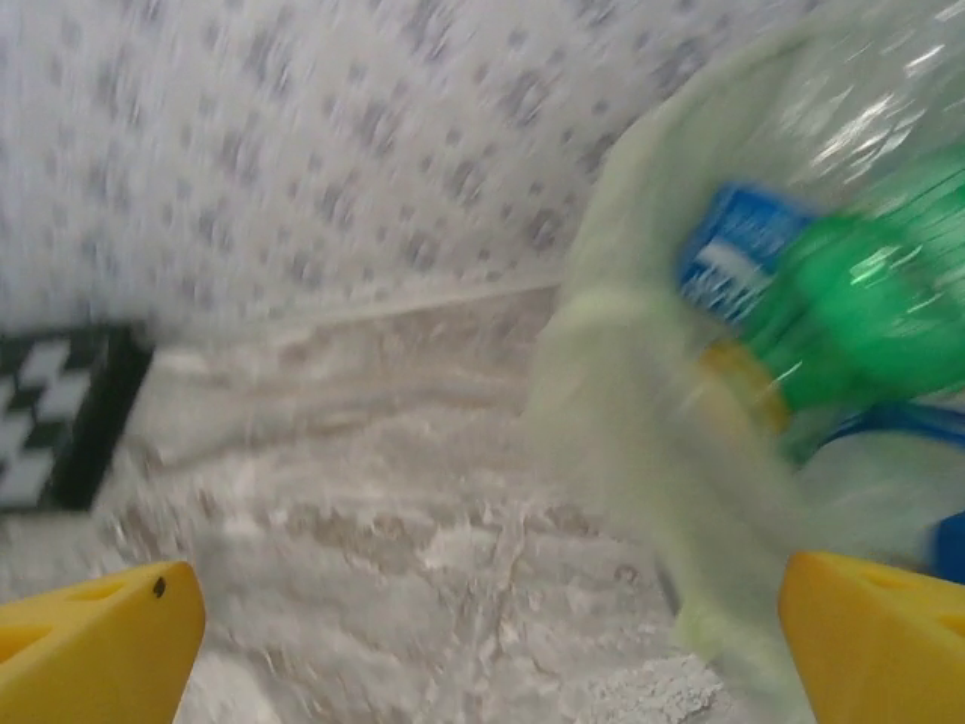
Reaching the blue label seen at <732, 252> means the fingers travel 3.5 in to the right, 0.7 in up and 5.5 in forward.
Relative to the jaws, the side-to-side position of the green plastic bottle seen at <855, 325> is 3.9 in to the right.
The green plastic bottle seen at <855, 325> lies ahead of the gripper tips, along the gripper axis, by 3.0 in.
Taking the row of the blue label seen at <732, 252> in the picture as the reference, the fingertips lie below it.
